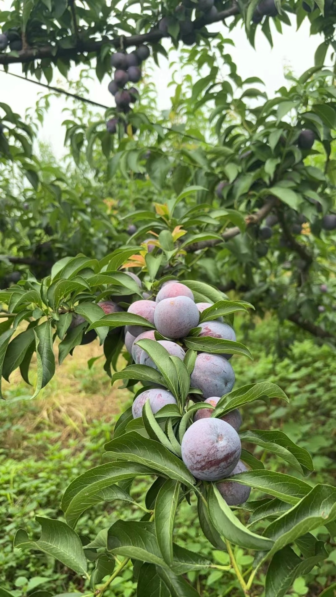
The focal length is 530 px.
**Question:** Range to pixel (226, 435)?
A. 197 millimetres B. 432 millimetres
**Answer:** B.

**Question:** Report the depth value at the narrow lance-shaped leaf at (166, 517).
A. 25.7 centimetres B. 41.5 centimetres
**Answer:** B.

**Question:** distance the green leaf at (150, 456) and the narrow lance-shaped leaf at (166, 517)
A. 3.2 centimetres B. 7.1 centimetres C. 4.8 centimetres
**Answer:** C.

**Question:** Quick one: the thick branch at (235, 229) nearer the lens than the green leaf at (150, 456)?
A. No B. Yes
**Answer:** A.

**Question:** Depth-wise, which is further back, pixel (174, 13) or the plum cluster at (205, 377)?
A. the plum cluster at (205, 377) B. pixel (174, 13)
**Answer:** B.

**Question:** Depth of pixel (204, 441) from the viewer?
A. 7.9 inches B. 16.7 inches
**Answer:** B.

